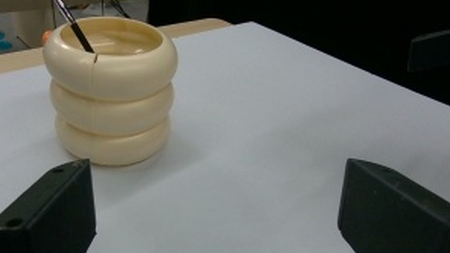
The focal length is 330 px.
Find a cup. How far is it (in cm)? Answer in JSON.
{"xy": [111, 87], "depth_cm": 22.9}
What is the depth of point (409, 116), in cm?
42.8
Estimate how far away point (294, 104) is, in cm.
41.7
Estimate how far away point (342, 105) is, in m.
0.428
